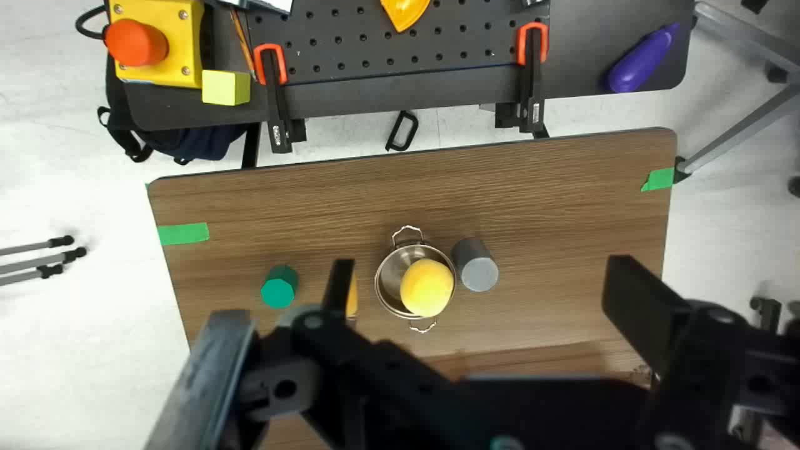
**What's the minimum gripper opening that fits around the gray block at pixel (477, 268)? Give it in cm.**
Somewhere near 4.5 cm.

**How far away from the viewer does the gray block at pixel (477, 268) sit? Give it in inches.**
Its depth is about 21.2 in.

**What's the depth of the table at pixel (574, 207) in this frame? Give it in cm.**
It's 58.4 cm away.

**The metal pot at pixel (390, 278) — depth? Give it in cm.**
Roughly 59.3 cm.

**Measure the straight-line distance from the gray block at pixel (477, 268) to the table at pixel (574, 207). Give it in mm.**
Around 157 mm.

